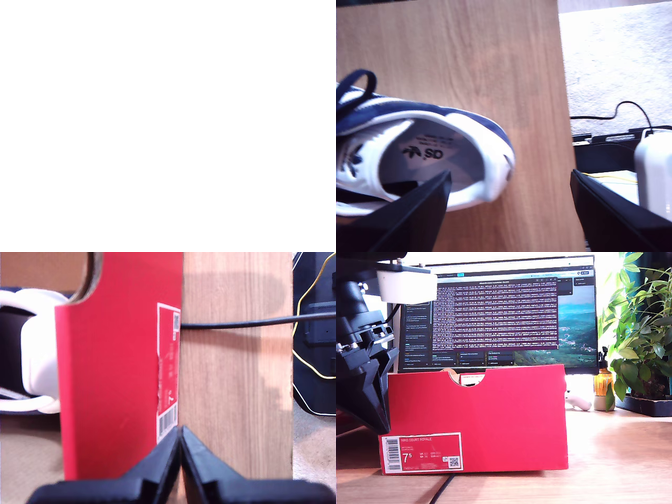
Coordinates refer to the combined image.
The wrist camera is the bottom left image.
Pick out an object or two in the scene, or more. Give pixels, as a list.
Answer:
- black cable (236,323)

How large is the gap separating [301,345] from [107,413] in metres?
0.955

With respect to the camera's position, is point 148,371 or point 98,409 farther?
point 148,371

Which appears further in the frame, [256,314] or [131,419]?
[256,314]

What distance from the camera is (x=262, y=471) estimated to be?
0.175 meters

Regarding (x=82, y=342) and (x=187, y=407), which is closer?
(x=82, y=342)

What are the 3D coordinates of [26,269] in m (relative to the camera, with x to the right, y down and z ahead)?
(-0.142, -0.109, 0.227)

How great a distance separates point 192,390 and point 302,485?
133 millimetres

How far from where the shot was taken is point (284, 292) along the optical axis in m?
0.154

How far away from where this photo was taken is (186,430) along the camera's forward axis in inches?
4.83

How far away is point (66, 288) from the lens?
0.687 ft

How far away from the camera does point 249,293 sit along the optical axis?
161 mm

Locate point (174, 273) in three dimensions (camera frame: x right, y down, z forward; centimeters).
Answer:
(0.0, -6.8, 14.8)

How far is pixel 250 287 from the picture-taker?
0.160m

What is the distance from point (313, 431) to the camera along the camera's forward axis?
94.8 centimetres

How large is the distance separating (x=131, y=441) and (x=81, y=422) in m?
0.037

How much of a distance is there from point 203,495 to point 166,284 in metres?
0.113

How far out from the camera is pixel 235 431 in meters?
0.178
